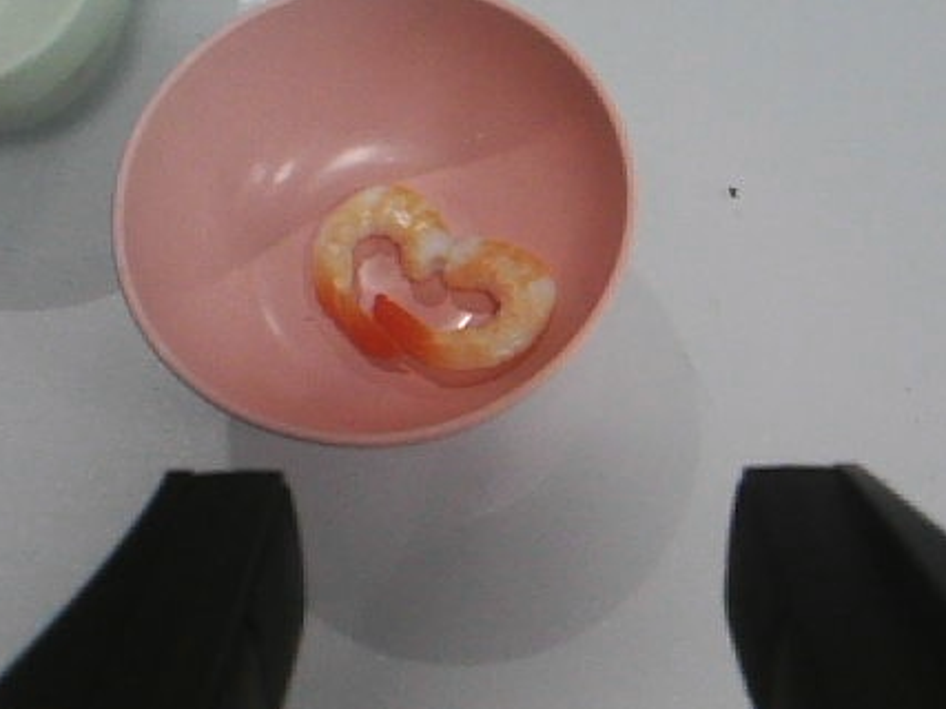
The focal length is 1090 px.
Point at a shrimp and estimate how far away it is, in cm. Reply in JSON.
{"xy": [499, 269], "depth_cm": 31.6}
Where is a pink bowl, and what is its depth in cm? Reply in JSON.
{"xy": [346, 87], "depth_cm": 32.5}
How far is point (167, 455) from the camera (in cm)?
31.5
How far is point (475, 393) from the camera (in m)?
0.30
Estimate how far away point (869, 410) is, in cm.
31.5
